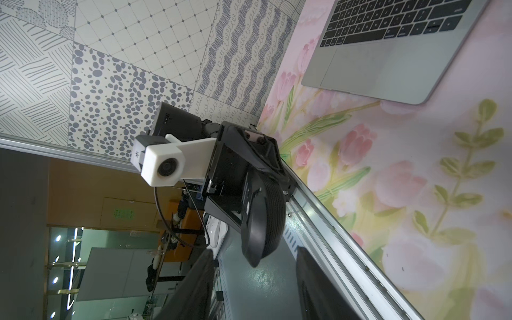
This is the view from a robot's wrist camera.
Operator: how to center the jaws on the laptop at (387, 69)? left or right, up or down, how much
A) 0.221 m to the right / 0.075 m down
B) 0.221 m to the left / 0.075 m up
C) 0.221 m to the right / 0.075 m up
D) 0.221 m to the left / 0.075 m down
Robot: C) 0.221 m to the right / 0.075 m up
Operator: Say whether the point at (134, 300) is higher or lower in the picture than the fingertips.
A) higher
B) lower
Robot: B) lower
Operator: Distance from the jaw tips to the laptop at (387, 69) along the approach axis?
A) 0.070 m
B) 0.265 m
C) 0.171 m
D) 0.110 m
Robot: B) 0.265 m
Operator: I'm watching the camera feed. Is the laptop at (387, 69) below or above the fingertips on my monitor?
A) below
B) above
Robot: B) above
